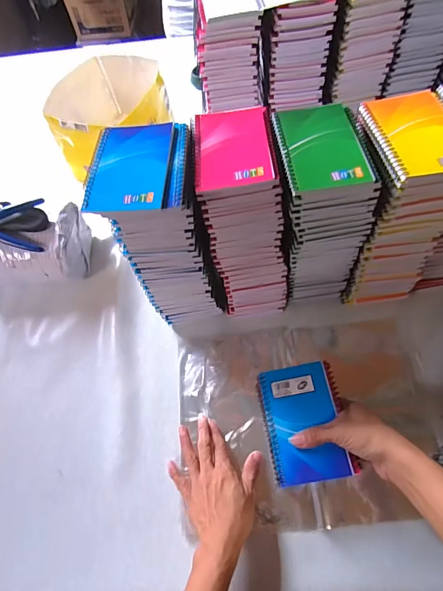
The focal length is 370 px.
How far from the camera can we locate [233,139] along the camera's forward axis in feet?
1.337

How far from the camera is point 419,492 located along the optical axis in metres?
0.353

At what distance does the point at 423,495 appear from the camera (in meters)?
0.349

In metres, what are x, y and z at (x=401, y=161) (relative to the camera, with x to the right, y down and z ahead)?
(0.181, -0.135, 0.368)

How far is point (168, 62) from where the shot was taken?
117.6 cm

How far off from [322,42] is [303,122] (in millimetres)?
233

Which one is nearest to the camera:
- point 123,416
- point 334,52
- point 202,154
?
point 202,154

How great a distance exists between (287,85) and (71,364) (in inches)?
22.28

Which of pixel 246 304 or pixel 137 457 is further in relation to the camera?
pixel 246 304

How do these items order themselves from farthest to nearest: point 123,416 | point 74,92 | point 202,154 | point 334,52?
point 74,92 > point 334,52 > point 123,416 > point 202,154

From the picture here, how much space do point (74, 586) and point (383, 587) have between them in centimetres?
34.7

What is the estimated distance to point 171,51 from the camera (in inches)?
45.54

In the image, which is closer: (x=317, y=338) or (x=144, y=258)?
(x=144, y=258)

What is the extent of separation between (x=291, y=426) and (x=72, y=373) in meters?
0.332

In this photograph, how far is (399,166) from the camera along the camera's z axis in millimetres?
368

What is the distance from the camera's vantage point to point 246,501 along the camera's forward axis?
0.419 m

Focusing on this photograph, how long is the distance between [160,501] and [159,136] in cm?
44.4

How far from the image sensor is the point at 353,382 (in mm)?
562

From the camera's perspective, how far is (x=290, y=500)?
450 mm

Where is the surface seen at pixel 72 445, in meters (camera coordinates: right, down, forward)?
(-0.206, 0.207, 0.505)

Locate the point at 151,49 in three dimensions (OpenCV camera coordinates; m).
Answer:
(-0.222, -0.784, 1.164)

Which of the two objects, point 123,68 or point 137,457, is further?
point 123,68

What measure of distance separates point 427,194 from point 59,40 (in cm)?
193.4
